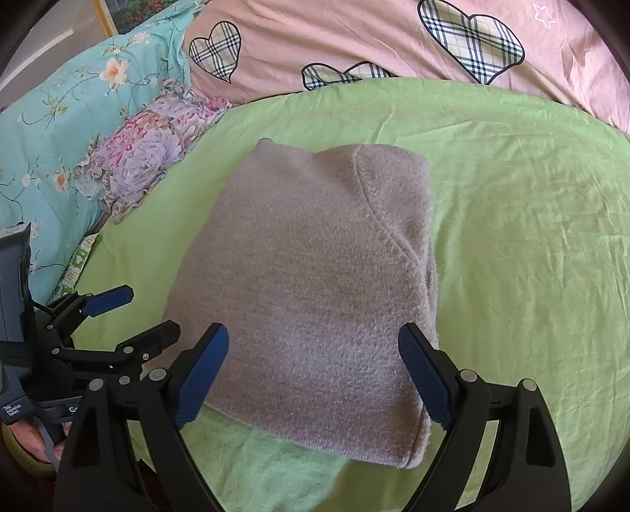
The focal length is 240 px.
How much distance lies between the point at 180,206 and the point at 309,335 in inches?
14.47

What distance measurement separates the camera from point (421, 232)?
0.17m

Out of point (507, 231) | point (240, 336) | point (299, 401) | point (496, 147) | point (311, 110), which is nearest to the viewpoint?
point (299, 401)

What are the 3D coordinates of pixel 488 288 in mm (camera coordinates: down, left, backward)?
(21, -141, -160)

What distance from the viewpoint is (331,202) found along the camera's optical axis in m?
0.20

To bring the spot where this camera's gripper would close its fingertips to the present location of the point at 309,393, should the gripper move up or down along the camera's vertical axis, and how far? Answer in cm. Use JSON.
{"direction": "down", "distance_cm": 4.5}

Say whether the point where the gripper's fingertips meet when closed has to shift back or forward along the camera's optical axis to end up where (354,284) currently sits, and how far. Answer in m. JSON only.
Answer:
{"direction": "forward", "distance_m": 0.026}

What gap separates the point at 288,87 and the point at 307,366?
0.58 m

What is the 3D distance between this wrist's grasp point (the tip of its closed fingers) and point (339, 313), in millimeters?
26

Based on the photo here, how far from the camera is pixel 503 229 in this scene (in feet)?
0.62

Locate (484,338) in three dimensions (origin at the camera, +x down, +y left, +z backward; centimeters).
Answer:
(5.4, -12.2, -13.7)

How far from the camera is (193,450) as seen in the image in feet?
0.48

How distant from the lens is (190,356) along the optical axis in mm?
82

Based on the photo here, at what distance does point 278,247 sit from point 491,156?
30.1 cm

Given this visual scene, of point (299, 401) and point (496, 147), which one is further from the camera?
point (496, 147)

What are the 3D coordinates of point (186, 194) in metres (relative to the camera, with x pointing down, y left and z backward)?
(-0.128, 0.240, -0.406)

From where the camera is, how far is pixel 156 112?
1.582 feet

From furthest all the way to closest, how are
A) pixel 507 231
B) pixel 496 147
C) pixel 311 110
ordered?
pixel 311 110, pixel 496 147, pixel 507 231

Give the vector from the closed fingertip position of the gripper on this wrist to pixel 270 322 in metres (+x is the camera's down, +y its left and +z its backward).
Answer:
(0.004, 0.030, -0.030)

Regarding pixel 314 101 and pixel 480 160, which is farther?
pixel 314 101

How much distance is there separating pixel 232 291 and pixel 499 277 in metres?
0.22

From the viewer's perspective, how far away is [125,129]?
432mm

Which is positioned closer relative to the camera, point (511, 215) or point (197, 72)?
point (511, 215)

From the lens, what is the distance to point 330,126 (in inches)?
14.15

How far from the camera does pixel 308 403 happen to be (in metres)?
0.13

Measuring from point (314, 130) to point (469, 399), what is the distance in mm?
409

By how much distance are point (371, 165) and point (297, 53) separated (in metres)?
0.40
